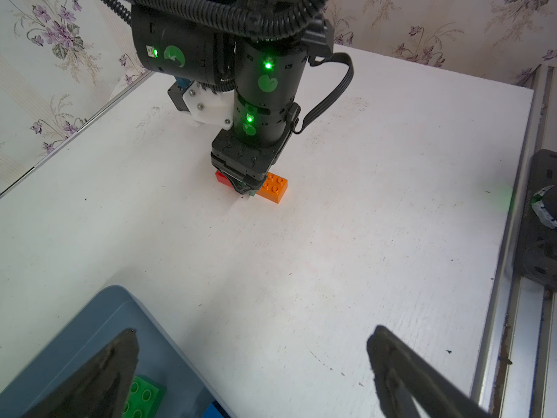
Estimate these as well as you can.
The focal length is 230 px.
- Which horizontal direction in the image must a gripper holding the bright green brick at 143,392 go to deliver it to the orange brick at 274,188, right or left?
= right
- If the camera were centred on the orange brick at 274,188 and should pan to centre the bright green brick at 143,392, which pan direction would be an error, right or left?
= right
